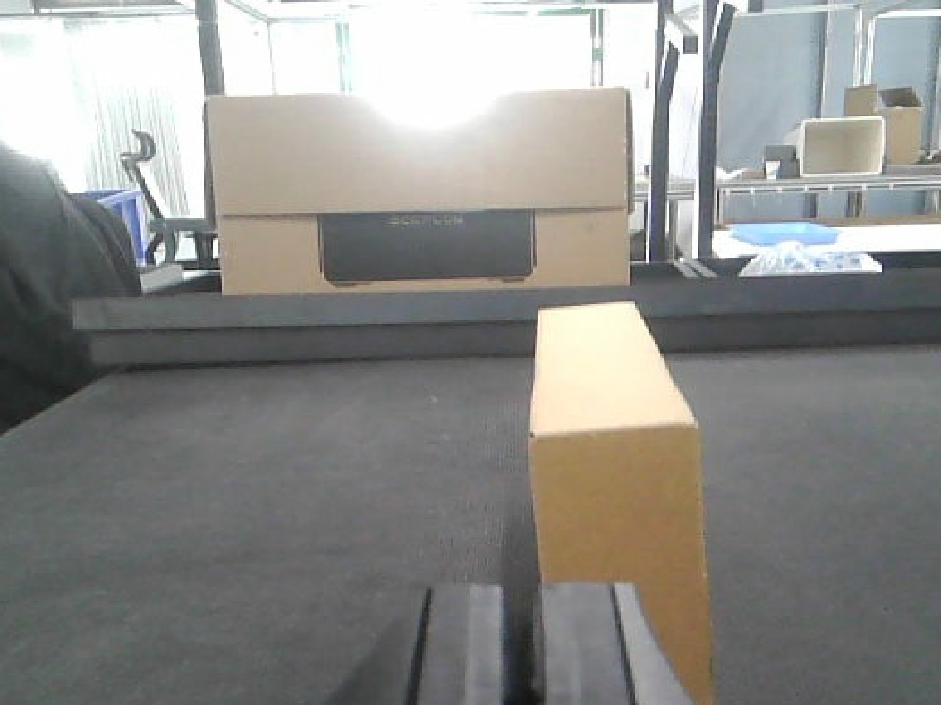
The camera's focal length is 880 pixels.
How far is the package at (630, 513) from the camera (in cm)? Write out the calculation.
True size ≈ 5.2 cm
Opposite edges: (536, 519), (702, 509)
Size in the image = √((702 - 536)² + (519 - 509)²) = 166 px
Depth = focal length × true size / size in the image = 880 × 5.2 / 166 = 27.6 cm
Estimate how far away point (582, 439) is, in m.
0.272
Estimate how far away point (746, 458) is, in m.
0.682
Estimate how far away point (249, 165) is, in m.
0.992
